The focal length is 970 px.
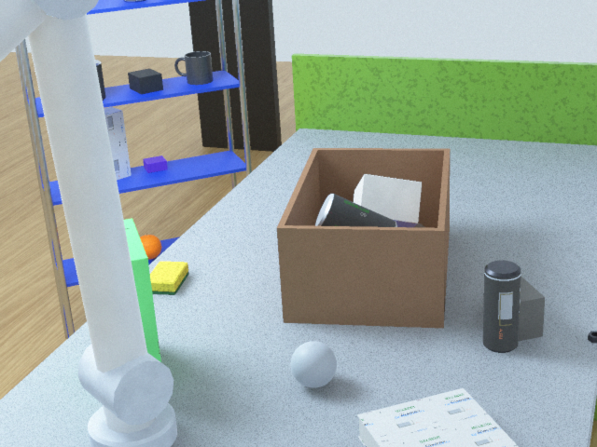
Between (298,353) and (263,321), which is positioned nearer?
(298,353)

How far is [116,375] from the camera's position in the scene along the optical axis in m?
1.216

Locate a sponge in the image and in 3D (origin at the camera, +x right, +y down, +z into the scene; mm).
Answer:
(168, 277), at (-230, 95, 1708)

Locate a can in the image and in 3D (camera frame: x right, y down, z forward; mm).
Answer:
[501, 305], at (299, 122, 1426)

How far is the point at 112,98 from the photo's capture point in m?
2.782

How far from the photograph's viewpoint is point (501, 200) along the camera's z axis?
6.588ft

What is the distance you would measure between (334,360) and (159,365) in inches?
10.71

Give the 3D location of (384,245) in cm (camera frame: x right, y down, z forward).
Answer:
(13.4, 3.4, 149.8)

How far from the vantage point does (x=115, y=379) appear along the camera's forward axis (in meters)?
1.215

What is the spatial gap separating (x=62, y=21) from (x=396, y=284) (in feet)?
2.309

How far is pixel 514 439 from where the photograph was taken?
1.266 meters

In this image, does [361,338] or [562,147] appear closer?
[361,338]

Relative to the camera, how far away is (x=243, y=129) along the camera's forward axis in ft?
9.532

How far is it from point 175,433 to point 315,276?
1.199 feet

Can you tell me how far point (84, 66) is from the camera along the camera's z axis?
107.4cm

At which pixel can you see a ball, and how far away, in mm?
(313, 364), 1365 mm

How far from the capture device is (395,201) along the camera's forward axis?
5.491 ft

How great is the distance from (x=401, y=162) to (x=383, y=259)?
0.370 metres

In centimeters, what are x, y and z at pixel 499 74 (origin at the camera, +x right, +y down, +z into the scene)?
(47.7, -35.3, 229.7)

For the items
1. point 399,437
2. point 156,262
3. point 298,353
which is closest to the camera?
point 399,437

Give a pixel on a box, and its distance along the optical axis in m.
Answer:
(390, 198), 1.674 m
